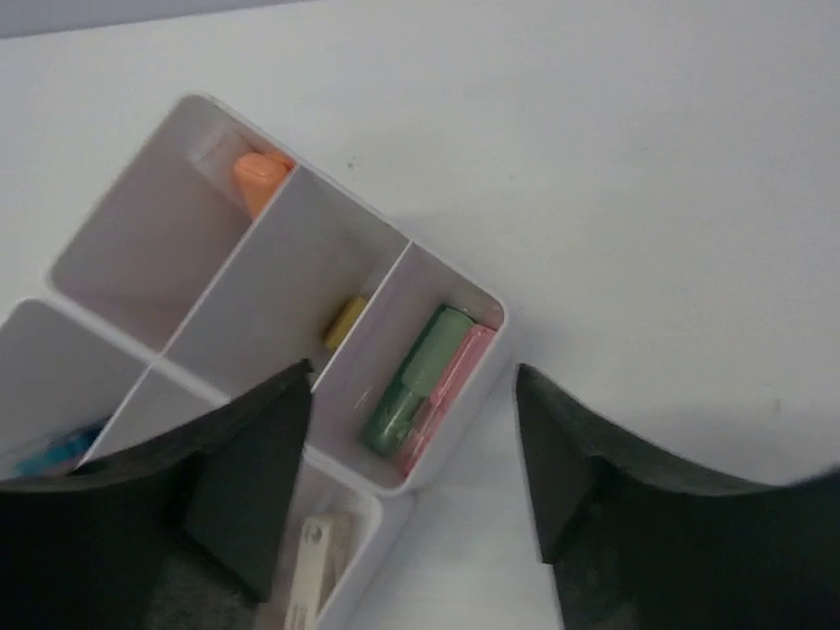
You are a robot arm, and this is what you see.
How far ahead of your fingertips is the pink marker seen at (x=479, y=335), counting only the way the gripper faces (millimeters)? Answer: 79 millimeters more.
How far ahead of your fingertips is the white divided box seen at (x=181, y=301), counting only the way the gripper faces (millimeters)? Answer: 74 millimeters more.
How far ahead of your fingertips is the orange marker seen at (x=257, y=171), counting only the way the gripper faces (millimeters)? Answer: 94 millimeters more.
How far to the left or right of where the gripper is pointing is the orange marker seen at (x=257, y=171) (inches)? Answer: Estimate: 2.5 inches to the left.
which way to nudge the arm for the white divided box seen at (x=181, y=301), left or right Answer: Easy: left.
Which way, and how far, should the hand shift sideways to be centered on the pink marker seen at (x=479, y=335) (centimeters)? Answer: 3.0 centimeters to the right, approximately.
